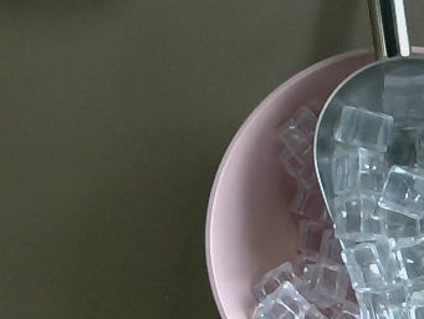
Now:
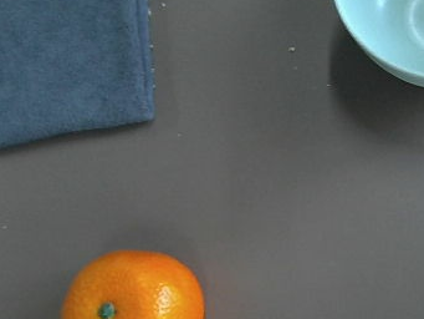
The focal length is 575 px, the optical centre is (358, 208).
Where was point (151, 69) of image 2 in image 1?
out of view
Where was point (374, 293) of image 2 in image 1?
out of view
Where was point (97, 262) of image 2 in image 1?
out of view
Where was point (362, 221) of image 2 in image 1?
out of view
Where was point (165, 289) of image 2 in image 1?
out of view
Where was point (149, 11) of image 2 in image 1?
out of view
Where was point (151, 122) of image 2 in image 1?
out of view
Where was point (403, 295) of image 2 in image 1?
out of view
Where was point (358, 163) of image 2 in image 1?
out of view
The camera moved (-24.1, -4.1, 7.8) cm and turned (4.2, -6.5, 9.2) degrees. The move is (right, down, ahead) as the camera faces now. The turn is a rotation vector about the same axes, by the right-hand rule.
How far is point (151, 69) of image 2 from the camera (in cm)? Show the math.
Match in image 1: out of view, so can't triangulate
Estimated depth ≈ 38.3 cm
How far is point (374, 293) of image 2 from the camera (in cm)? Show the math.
Match in image 1: out of view, so can't triangulate
Estimated depth ≈ 34.3 cm
